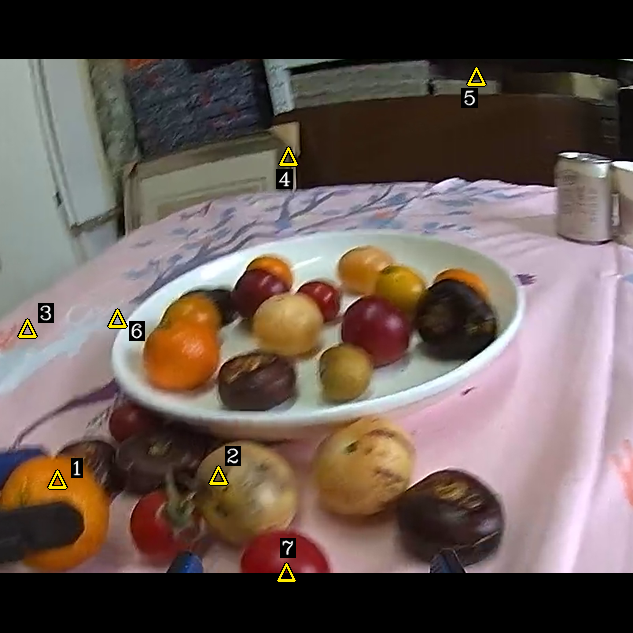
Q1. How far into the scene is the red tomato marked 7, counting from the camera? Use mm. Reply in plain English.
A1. 139mm from the camera.

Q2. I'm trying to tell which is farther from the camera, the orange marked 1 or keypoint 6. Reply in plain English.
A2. Keypoint 6 is deeper.

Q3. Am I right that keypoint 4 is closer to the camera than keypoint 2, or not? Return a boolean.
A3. False

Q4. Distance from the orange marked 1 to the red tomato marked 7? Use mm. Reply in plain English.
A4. Around 92mm, point to point.

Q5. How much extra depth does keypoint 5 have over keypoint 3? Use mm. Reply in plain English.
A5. The gap is 757mm.

